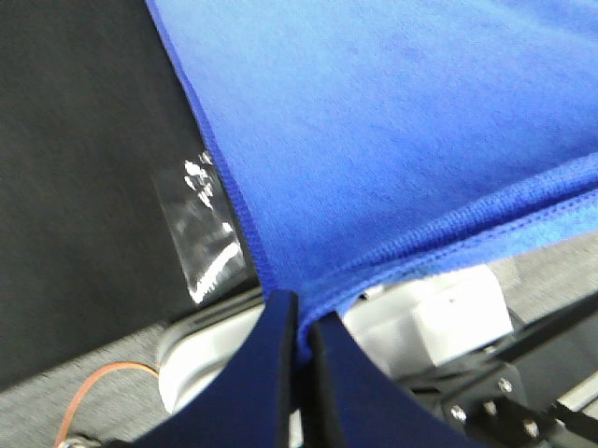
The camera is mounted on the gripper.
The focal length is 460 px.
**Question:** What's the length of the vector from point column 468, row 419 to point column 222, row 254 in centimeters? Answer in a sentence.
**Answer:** The distance is about 23.8 centimetres.

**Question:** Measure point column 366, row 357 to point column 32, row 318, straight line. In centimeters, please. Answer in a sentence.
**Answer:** It's about 29.7 centimetres.

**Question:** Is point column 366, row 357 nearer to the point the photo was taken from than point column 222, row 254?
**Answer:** yes

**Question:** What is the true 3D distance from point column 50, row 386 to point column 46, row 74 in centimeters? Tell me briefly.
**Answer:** approx 91.4 centimetres

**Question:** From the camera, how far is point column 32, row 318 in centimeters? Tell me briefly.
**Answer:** Roughly 31.0 centimetres from the viewpoint.

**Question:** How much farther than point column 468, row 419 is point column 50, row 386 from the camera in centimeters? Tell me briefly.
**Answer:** by 63.0 centimetres

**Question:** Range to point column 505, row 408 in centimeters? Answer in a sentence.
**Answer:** I'd estimate 37.3 centimetres.

